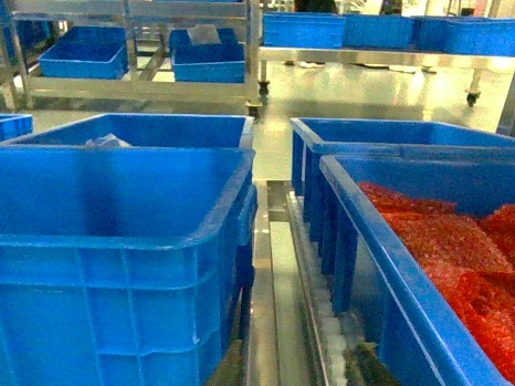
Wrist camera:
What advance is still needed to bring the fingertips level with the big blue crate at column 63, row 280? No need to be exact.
15 cm.
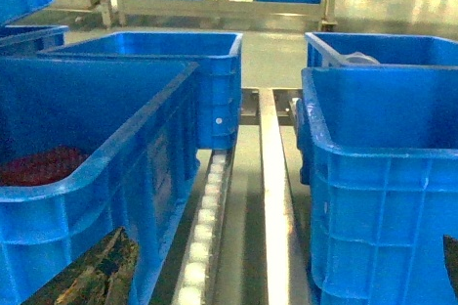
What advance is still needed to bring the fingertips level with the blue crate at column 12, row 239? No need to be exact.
8 cm.
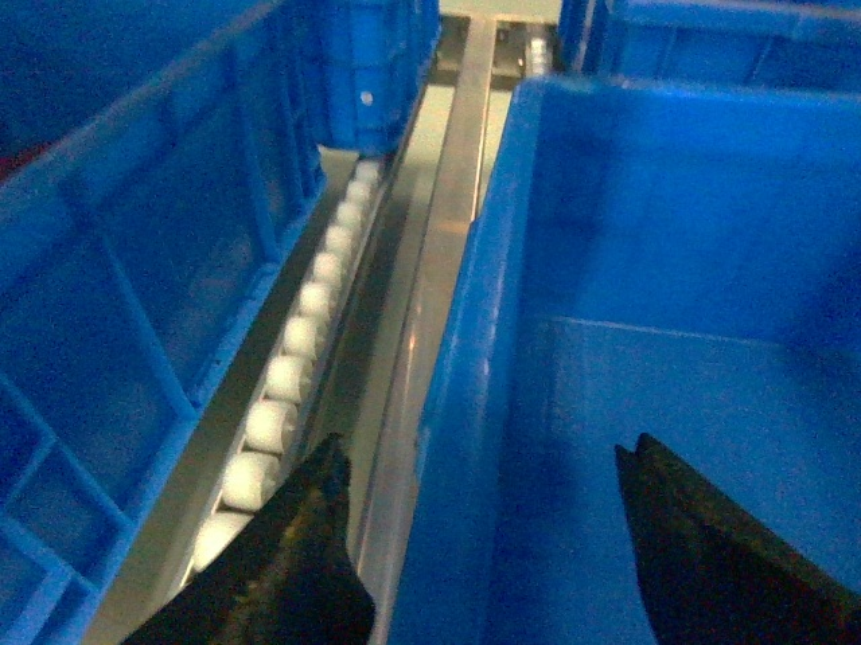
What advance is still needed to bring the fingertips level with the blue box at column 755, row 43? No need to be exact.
35 cm.
